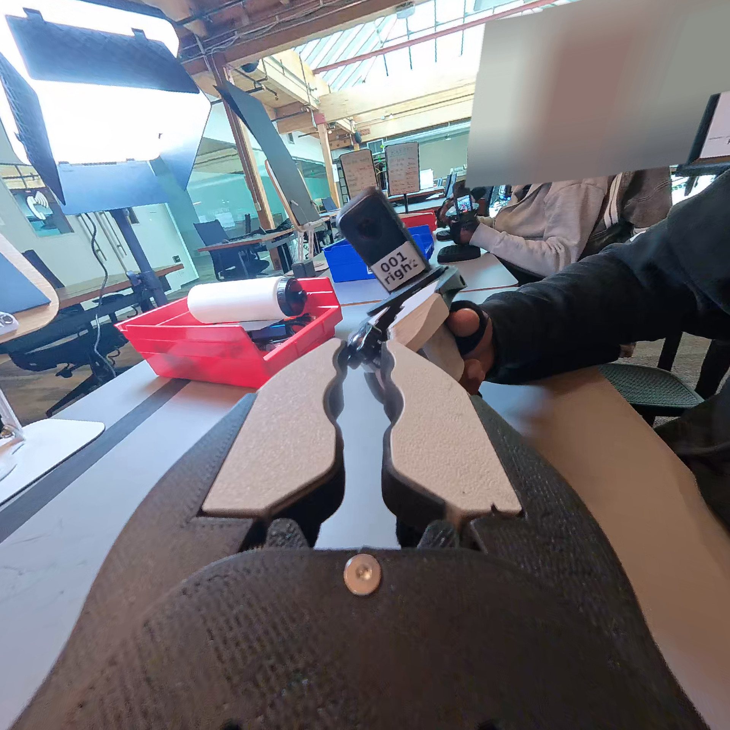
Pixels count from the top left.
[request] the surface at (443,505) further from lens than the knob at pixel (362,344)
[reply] no
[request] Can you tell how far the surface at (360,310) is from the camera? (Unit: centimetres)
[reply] It's about 66.1 cm away.
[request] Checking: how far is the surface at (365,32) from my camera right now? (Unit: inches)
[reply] About 188.0 in from the camera.
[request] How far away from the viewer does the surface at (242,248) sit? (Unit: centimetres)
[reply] Around 339.6 cm.
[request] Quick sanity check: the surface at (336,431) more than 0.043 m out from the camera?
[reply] yes
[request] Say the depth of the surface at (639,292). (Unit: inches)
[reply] It's 12.5 in away.
